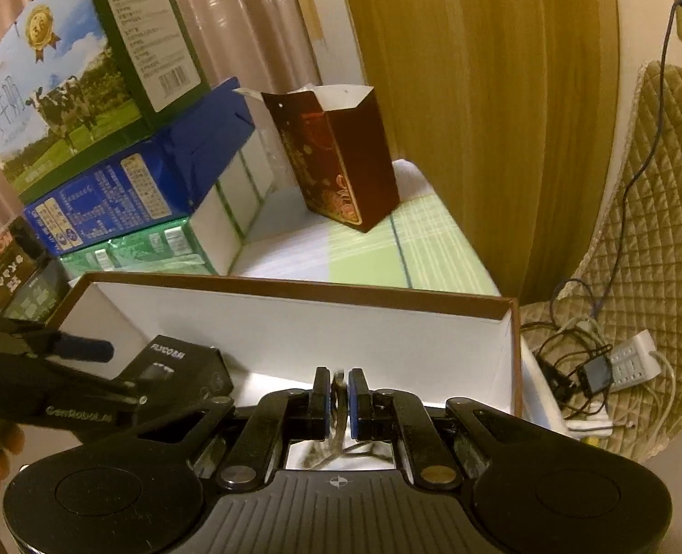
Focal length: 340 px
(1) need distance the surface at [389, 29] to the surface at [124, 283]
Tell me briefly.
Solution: About 0.385 meters.
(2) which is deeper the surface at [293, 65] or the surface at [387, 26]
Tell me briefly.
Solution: I'd go with the surface at [293, 65].
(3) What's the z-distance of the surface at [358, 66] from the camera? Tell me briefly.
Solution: The camera is 0.366 meters from the surface at [358, 66].
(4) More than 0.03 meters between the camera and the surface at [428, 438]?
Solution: yes
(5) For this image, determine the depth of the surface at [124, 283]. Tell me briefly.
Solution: 0.243 meters.
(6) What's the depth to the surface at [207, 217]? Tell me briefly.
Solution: About 0.348 meters.
